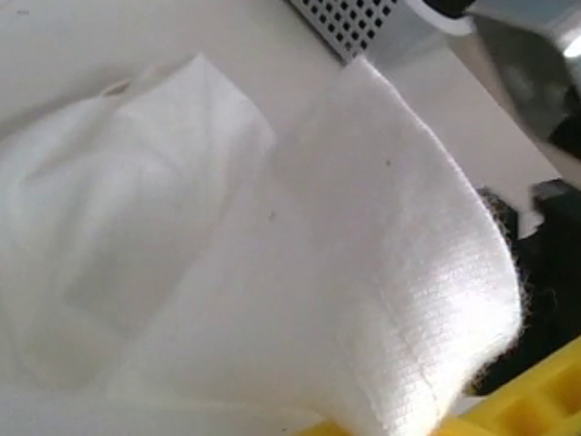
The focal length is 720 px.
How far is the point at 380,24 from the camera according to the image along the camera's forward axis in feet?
1.76

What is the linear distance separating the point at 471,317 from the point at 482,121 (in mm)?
610

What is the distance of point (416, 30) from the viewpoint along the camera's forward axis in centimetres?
53.0

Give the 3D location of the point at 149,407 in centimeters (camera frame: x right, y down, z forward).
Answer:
(-6.3, 8.6, 34.3)

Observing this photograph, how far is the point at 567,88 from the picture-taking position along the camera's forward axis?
146mm

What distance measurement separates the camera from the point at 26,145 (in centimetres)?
38.7

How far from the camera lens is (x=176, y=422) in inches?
13.60

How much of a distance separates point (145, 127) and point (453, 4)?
0.843 ft

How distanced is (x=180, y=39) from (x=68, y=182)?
0.16 metres

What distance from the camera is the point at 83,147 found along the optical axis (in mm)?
409

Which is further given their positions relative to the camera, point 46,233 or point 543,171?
point 543,171

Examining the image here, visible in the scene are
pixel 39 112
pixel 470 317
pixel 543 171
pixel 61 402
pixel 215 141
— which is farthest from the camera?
pixel 543 171

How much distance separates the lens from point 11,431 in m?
0.31

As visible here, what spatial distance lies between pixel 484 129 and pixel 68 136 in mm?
391

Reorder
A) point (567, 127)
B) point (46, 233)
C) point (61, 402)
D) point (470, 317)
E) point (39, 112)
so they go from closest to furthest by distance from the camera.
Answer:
point (470, 317), point (567, 127), point (61, 402), point (46, 233), point (39, 112)

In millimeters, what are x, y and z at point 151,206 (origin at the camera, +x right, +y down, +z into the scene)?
(-75, -7, 409)

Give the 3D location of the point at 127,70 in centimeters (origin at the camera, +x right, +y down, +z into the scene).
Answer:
(-10.2, -9.4, 46.7)

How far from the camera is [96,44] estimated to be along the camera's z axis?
46.6cm

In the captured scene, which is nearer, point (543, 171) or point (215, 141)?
point (215, 141)

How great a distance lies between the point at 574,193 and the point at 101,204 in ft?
0.88

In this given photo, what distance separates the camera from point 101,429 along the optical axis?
328mm

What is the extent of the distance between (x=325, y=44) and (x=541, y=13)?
0.46m

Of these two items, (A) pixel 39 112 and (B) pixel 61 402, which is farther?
(A) pixel 39 112
